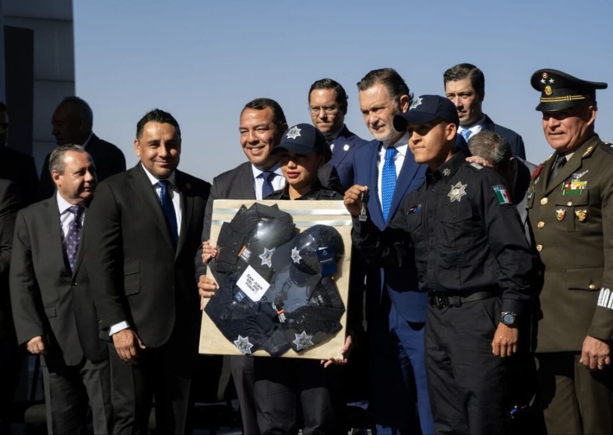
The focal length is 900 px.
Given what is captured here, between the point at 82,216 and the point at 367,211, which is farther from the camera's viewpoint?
the point at 82,216

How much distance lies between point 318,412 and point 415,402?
0.64 meters

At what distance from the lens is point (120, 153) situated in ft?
24.0

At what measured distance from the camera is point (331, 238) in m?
4.71

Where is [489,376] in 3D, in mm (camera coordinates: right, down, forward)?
(892, 774, 4363)

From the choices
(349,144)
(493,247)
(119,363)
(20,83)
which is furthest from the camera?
(20,83)

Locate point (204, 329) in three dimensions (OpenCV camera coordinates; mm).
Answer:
(-560, 612, 4902)

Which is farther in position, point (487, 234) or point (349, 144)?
point (349, 144)

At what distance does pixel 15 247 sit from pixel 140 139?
1.25m

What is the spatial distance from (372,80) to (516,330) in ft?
6.32

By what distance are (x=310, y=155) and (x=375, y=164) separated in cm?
54

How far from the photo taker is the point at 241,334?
188 inches

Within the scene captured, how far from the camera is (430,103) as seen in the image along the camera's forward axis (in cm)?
470

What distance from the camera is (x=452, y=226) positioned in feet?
14.8

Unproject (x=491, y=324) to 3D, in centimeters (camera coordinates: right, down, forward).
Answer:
(91, 52, 441)

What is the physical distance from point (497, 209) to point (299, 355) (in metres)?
1.28

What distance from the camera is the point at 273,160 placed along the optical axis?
5629 mm

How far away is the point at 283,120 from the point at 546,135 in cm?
174

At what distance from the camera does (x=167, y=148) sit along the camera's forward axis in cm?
564

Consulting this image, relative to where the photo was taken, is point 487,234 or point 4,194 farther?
point 4,194

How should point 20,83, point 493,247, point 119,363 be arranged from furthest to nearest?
point 20,83, point 119,363, point 493,247

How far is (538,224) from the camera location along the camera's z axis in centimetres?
468

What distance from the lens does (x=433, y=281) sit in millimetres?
4574
